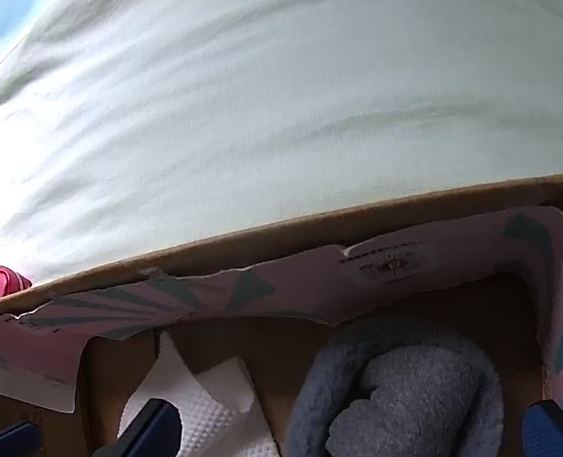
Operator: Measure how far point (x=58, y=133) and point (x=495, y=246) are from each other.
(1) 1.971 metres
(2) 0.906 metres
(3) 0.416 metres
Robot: 3
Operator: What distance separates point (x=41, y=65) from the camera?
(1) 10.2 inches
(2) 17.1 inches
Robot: 2
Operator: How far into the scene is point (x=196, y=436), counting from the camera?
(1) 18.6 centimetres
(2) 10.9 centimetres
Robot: 1
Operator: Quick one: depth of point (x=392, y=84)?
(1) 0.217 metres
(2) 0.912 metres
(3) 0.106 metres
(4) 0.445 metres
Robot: 1
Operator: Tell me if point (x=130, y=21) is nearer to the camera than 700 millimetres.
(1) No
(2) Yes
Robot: 2
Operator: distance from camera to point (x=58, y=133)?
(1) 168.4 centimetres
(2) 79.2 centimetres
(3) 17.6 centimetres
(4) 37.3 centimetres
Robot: 4
